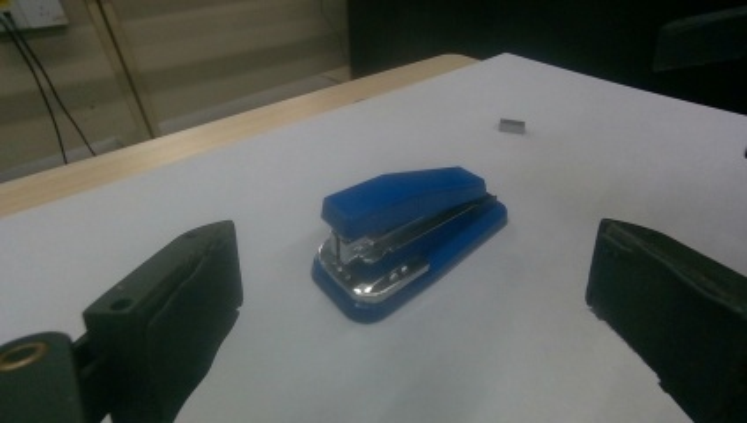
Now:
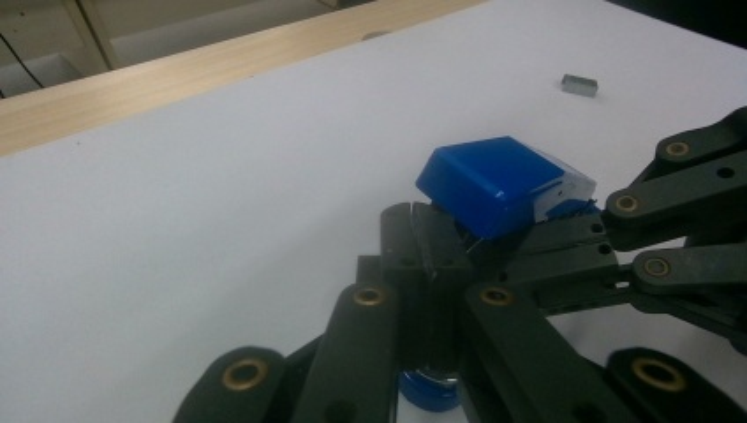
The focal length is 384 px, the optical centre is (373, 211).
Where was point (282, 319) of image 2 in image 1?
[270, 272]
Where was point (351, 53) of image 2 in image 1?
[338, 113]
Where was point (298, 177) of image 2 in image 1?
[290, 192]
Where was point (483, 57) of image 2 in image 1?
[439, 110]
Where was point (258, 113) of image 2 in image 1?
[265, 154]
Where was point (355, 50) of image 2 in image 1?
[341, 111]
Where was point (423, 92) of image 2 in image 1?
[389, 136]
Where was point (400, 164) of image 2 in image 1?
hidden
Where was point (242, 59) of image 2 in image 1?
[259, 122]
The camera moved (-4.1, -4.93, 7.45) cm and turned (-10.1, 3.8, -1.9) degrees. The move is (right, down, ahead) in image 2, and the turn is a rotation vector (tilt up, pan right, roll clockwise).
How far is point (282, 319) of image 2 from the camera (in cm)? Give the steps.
Match in image 1: (270, 272)
Lens distortion: small
Without the rotation = (270, 272) rotated by (10.1, -3.8, 1.9) degrees = (243, 200)
Parallax in y = 200 - 319 = -119 px
Pixels from centre = 200 - 211 = -11 px
Depth = (focal length × move down - pixels from centre × move ahead) / parallax = (384 × (-4.93) - (-11) × 7.45) / (-119) = (-1893.12 - (-81.95)) / (-119) = -1811.17 / (-119) = 15.2 cm
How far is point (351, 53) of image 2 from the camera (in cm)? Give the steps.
Match in image 1: (338, 113)
Lens distortion: small
Without the rotation = (338, 113) rotated by (10.1, -3.8, 1.9) degrees = (314, 34)
Parallax in x = 314 - 351 = -37 px
Pixels from centre = 314 - 373 = -59 px
Depth = (focal length × move right - pixels from centre × move ahead) / parallax = (384 × (-4.1) - (-59) × 7.45) / (-37) = (-1574.4 - (-439.55)) / (-37) = -1134.85 / (-37) = 30.7 cm
